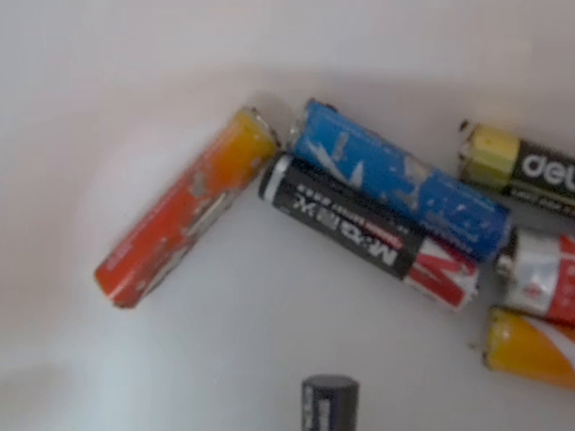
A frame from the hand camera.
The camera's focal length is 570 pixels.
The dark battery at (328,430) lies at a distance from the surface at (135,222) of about 5 cm.
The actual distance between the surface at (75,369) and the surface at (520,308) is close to 9 cm.
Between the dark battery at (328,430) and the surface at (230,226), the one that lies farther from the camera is the surface at (230,226).
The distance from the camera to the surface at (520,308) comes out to 10 cm.
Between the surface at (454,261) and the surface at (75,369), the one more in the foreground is the surface at (454,261).
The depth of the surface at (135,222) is 12 cm.
